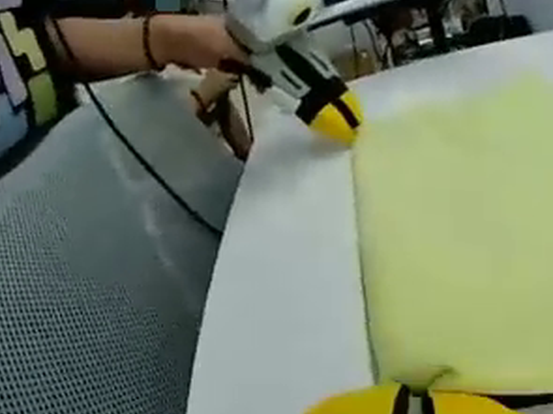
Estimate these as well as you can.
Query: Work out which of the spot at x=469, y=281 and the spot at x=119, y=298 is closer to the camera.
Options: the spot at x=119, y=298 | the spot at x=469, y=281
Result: the spot at x=469, y=281
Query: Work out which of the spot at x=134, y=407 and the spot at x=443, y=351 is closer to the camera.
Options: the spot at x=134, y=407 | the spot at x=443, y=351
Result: the spot at x=443, y=351
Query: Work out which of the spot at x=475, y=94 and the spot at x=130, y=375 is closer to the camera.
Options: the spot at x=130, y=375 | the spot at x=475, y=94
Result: the spot at x=130, y=375
